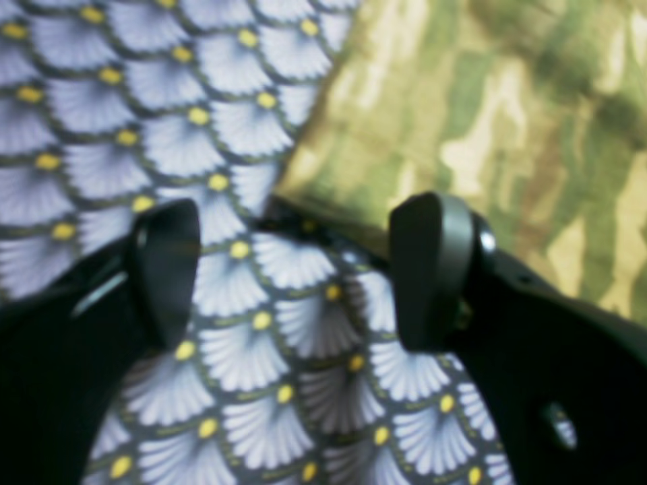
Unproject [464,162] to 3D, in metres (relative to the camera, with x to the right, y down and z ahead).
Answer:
(0.062, -0.035, 0.167)

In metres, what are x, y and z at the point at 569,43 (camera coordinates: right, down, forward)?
(0.121, -0.098, 0.188)

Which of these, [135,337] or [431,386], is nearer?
[135,337]

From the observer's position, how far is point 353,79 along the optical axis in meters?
0.160

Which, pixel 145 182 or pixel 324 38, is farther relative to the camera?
pixel 324 38

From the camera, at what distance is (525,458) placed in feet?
0.239

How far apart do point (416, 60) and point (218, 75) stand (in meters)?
0.089

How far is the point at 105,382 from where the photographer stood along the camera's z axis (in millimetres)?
73

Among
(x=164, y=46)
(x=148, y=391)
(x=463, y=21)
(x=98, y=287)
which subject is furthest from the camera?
(x=463, y=21)

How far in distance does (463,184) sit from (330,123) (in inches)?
2.50

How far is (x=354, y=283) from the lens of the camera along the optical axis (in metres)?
0.146

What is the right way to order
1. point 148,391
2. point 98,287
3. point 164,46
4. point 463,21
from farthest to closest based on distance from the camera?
point 463,21
point 164,46
point 148,391
point 98,287

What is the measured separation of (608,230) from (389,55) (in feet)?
0.417

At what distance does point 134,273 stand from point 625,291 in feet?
0.647

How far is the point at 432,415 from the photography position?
0.463 ft

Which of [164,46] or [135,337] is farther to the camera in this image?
[164,46]

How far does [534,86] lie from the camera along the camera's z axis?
18.3 centimetres

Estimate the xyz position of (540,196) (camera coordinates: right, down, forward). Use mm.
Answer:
(97, -21, 171)

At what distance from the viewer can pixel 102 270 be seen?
7.3 centimetres

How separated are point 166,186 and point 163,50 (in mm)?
60

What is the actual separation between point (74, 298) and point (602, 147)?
22.1cm

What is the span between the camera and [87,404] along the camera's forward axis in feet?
0.224

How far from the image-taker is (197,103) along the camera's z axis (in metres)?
0.147
